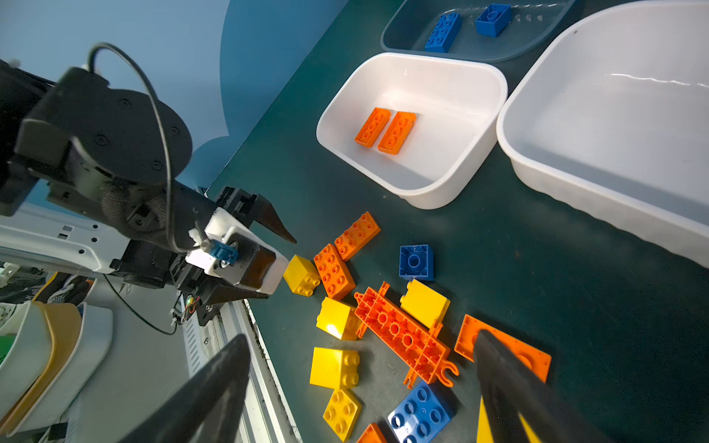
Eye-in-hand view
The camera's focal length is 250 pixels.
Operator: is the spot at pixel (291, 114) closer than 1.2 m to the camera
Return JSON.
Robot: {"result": true}
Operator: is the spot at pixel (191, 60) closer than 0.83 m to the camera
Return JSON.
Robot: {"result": true}
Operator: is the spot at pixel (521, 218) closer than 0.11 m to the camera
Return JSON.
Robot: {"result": false}
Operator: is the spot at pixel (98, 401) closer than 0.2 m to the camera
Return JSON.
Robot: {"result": false}
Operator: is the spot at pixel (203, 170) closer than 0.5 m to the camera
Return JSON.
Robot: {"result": false}
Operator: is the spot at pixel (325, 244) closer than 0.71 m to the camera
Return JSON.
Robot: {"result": true}
